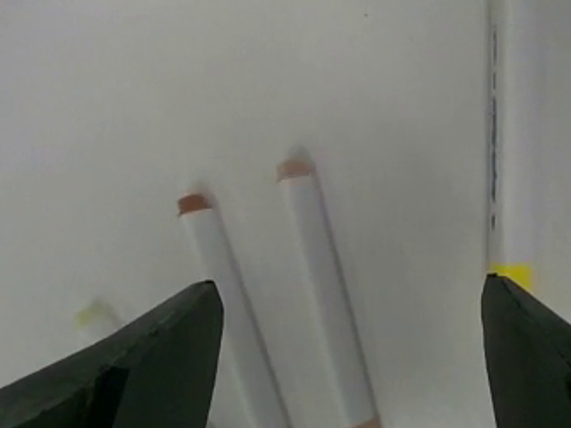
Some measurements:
(1) Say the depth of point (152,81).
Solution: Approximately 27.0 centimeters
(2) So which is further, point (559,418) or point (542,119)?
Solution: Point (542,119)
(3) How far apart are point (240,337) and point (338,135) in real space, point to point?
Solution: Approximately 8.0 centimeters
(4) How far into the scene is point (338,135), counting from the camera?
Solution: Approximately 23.6 centimeters
(5) Is point (432,113) further away from the camera than point (49,99)? Write 1 for yes and 0 for no.
Solution: 0
